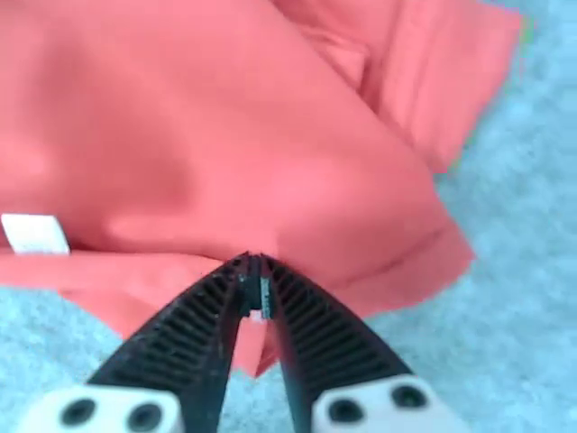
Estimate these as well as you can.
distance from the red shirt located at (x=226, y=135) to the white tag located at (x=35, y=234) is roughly 8 centimetres
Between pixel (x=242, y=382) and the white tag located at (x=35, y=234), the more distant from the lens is pixel (x=242, y=382).
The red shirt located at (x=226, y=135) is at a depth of 14 centimetres.
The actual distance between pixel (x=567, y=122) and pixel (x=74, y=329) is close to 21 centimetres.
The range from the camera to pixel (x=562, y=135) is 13 centimetres.
